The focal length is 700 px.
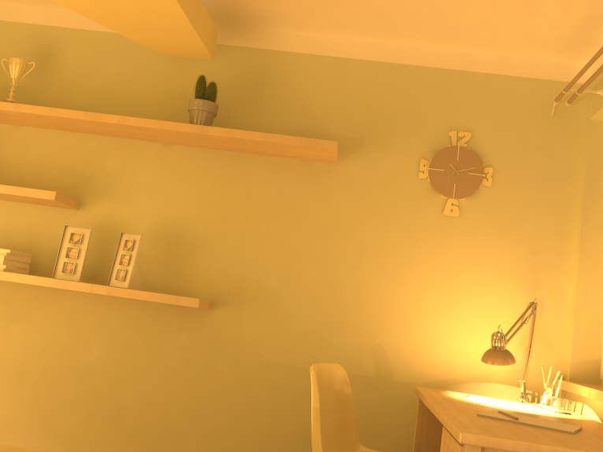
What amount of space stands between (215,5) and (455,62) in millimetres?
1240

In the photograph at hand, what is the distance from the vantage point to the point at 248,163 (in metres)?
3.54

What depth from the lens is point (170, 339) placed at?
3.44m

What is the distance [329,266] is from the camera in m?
3.43

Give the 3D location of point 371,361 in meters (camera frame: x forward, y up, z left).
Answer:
(3.36, -0.65, -0.34)

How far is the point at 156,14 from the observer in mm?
2999

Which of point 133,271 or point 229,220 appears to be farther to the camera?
point 229,220

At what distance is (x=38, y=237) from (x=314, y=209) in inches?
55.4

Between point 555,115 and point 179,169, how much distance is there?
191 cm

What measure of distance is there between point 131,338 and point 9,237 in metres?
0.83

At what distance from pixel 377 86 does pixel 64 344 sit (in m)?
2.03

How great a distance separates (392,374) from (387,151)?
1.09 m

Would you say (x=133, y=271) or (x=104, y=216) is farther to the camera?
(x=104, y=216)

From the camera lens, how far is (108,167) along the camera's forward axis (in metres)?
3.58

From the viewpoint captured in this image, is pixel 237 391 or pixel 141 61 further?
pixel 141 61

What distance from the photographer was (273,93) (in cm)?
358

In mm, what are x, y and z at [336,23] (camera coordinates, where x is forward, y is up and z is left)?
(3411, 1000, -175)

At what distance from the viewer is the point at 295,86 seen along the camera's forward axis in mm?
3574

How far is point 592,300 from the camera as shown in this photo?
3.27m

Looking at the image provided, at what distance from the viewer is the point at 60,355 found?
347 centimetres

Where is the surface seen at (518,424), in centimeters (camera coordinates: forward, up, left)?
(223, -63, -69)
